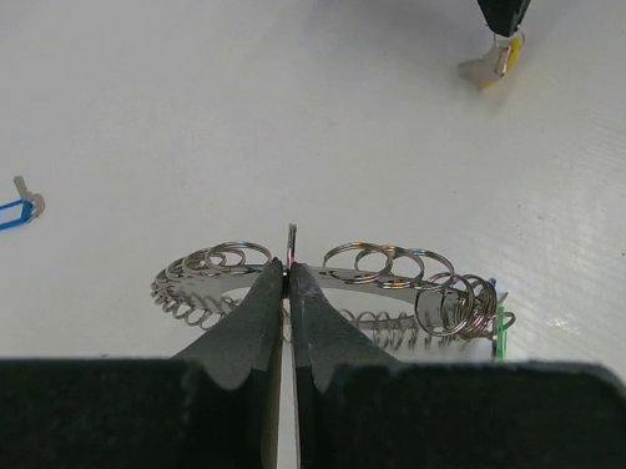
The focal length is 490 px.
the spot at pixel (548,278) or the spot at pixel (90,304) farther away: the spot at pixel (90,304)
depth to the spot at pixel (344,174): 13.0 in
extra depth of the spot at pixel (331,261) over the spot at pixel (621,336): 2.2 in
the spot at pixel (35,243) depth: 15.4 in
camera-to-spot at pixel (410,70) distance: 13.5 in
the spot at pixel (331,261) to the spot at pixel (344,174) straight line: 2.4 in
